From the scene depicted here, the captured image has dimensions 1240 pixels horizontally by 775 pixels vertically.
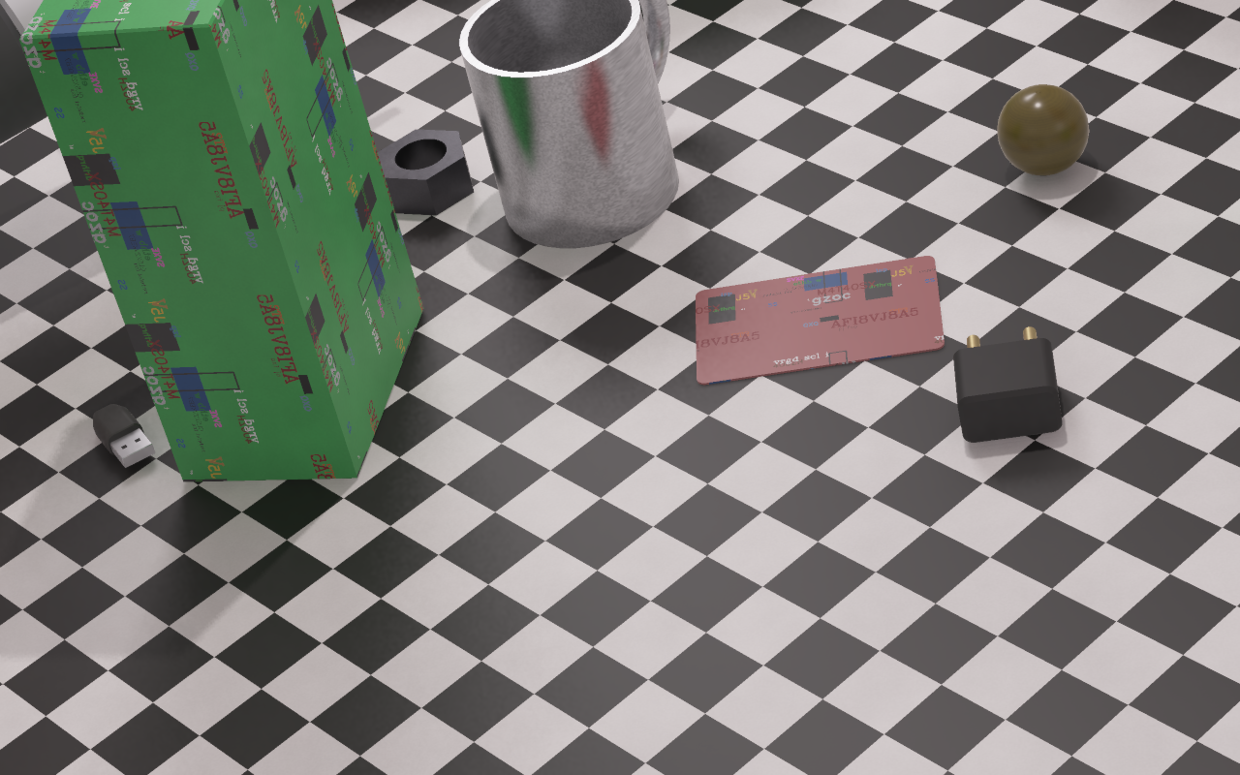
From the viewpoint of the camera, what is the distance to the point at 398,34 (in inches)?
51.50

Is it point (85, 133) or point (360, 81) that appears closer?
point (85, 133)

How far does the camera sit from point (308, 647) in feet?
3.33

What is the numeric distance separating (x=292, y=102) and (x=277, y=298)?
0.07m

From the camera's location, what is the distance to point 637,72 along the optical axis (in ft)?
3.72

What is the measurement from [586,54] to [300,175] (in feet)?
0.60

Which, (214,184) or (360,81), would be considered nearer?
(214,184)

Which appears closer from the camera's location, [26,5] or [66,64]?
[66,64]

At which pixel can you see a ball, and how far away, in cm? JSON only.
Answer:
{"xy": [1042, 130], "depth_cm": 111.6}

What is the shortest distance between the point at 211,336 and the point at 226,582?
0.270 feet

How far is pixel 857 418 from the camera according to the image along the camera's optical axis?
1.05 metres

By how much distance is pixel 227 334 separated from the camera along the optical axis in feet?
3.44

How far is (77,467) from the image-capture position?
1.12 m

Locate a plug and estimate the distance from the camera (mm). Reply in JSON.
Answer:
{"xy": [122, 434], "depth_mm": 1114}

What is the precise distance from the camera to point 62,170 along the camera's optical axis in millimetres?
1277

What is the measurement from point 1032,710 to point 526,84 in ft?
1.04

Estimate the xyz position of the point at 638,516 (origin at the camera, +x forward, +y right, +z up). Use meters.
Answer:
(1.034, 0.006, -0.043)

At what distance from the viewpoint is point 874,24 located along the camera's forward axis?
1.24 metres

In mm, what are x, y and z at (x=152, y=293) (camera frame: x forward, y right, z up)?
(1043, -155, 31)
